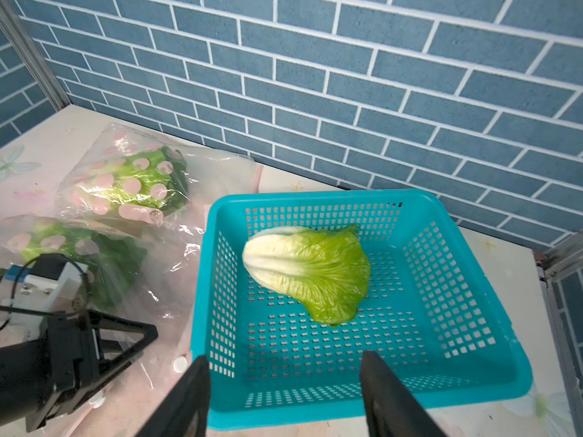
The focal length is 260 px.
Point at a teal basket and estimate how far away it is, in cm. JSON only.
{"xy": [425, 296], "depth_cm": 39.8}
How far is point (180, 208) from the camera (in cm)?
43.8
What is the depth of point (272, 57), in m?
0.429
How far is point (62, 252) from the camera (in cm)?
31.6
